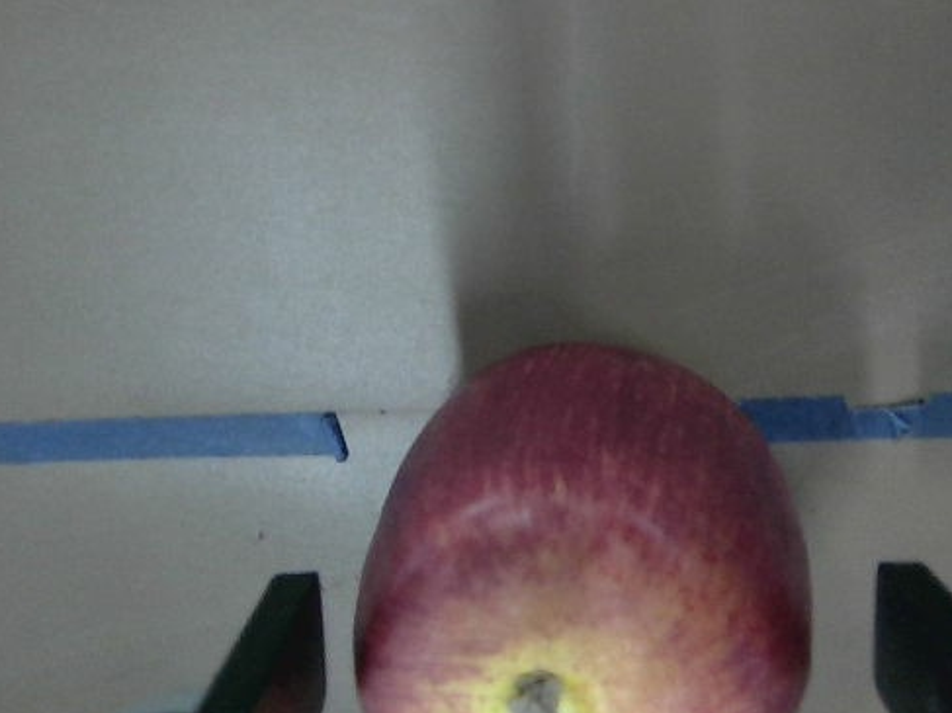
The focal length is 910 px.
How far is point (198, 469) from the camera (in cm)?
19.6
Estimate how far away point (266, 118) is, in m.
0.173
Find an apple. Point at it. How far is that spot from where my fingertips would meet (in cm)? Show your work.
Where the fingertips would meet: at (592, 588), depth ≈ 16.0 cm
Apple: at (589, 563), depth ≈ 12.2 cm
Ahead = object depth − fingertip depth = 12.2 − 16.0 = -3.8 cm
Right of the fingertips ≈ -0.3 cm
Down from the fingertips ≈ -1.7 cm
Total distance = √(ahead² + right² + down²) = √((-3.8)² + (-0.3)² + (-1.7)²) = 4.2 cm
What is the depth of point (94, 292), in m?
0.187
